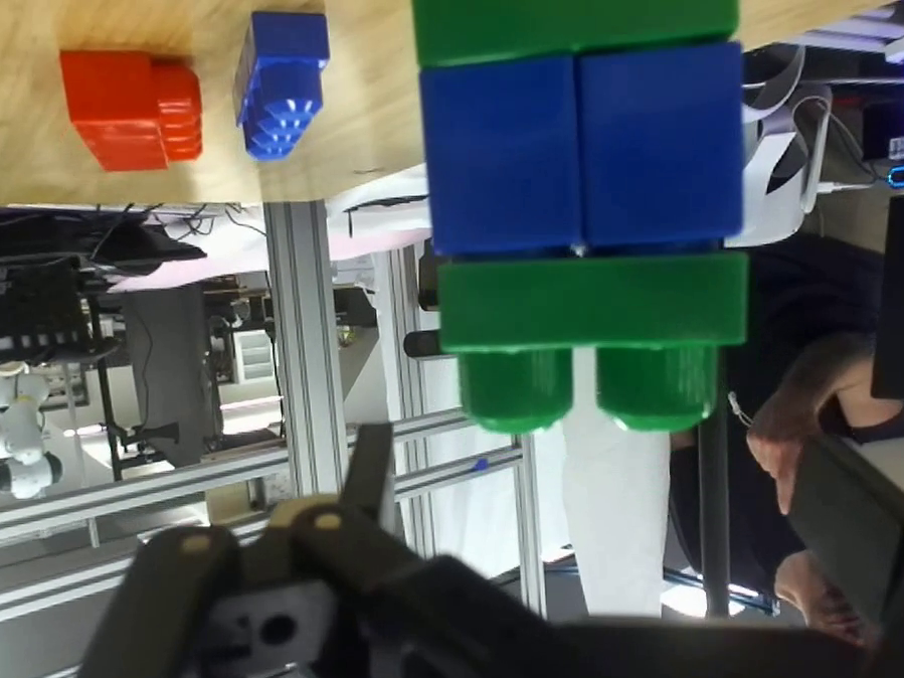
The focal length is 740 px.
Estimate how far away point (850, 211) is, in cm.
114.1
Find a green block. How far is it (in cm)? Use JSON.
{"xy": [473, 31], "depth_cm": 15.0}
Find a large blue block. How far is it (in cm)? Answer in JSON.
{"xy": [500, 107], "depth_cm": 15.2}
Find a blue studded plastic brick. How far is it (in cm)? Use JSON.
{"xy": [286, 46], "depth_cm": 30.8}
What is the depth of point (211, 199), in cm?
80.8
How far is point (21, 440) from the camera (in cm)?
245.8
